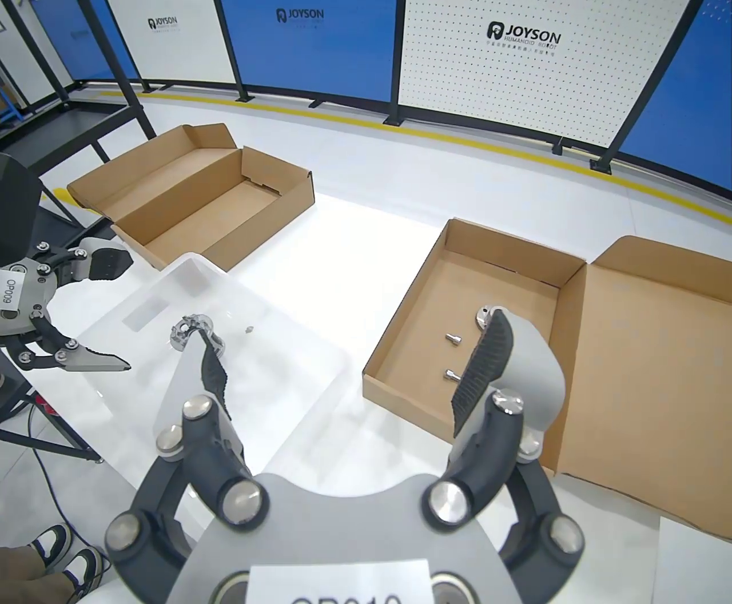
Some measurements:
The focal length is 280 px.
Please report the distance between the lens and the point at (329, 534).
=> approximately 55 mm
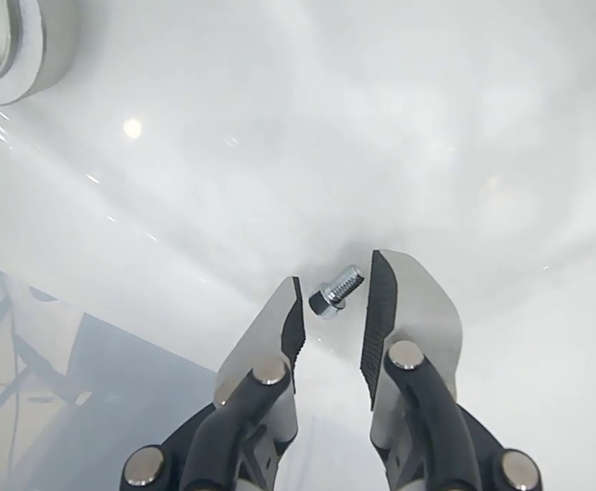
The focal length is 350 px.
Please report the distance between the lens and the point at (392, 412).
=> approximately 78 mm
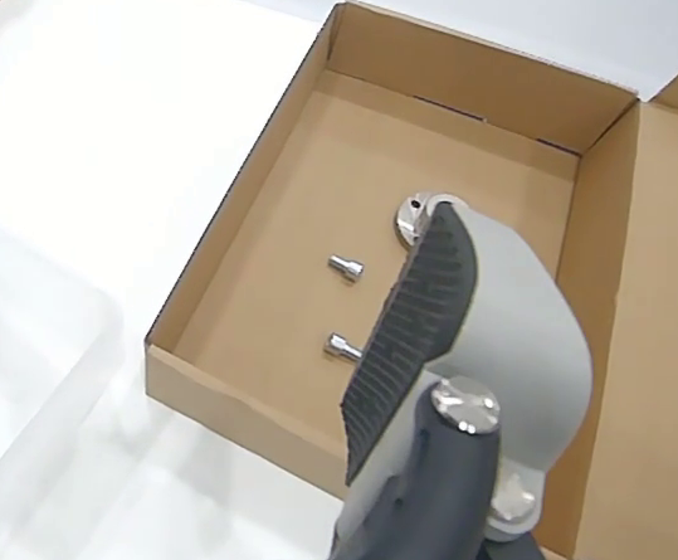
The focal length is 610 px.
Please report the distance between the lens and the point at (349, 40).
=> approximately 453 mm
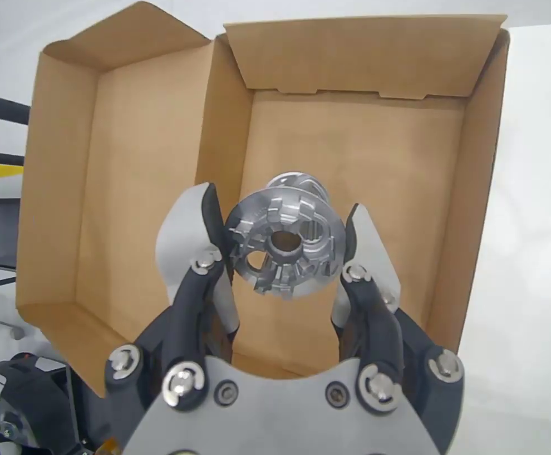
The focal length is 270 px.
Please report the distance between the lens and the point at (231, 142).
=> approximately 256 mm
